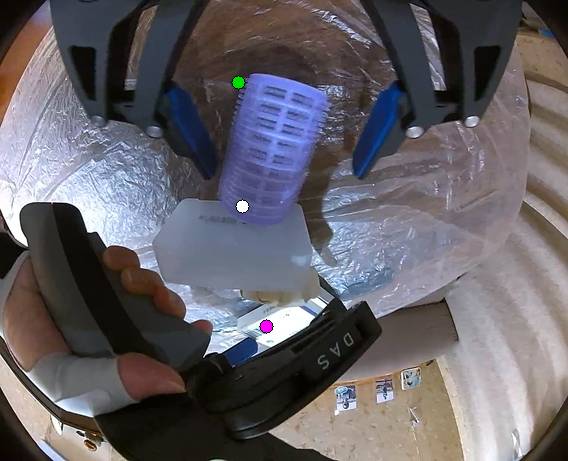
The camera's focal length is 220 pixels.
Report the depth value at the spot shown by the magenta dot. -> around 7.6 inches
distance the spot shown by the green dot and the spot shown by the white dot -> around 2.7 inches
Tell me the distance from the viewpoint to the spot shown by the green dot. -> around 3.8 inches
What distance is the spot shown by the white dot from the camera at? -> around 4.2 inches
